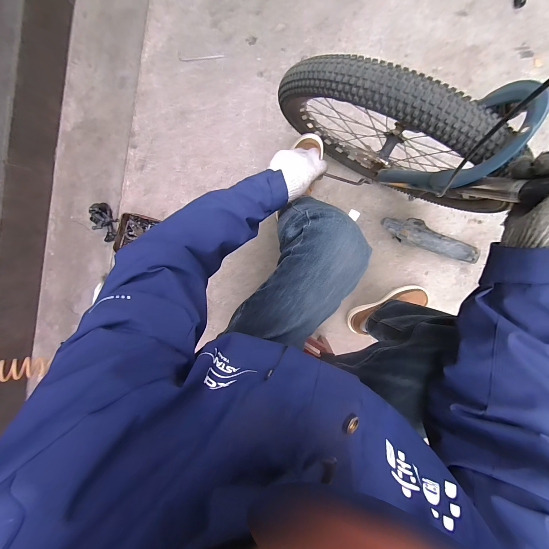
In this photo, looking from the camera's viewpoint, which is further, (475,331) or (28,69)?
(28,69)

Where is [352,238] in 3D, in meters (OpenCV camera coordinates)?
(0.112, -0.052, 0.358)

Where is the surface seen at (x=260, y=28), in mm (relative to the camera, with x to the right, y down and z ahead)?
(-44, -793, 803)

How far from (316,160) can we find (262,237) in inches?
16.40

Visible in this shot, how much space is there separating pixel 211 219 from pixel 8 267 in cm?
94.0

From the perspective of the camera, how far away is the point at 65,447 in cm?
14.8

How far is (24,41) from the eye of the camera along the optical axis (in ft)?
2.417

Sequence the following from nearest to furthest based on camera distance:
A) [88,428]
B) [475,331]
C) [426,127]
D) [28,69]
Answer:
[88,428] < [475,331] < [426,127] < [28,69]

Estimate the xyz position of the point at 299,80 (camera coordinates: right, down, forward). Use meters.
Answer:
(0.044, -0.335, 0.429)

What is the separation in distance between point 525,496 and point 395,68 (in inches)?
20.42

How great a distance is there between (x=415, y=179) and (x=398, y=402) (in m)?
0.389

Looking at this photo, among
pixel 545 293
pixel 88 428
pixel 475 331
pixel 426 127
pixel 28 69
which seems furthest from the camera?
pixel 28 69

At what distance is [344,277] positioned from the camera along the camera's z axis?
0.363m

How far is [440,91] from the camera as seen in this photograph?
318mm

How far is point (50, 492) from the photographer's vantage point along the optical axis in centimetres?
13.4

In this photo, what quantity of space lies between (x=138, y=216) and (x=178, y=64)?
0.517 meters

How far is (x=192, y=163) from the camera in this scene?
2.815 ft

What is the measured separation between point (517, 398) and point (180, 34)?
121.6cm

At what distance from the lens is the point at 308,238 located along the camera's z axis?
382mm

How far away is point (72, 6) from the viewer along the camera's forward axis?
31.32 inches

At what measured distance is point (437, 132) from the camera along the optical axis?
1.112 ft

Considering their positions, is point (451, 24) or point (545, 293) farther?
point (451, 24)

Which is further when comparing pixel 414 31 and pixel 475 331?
pixel 414 31
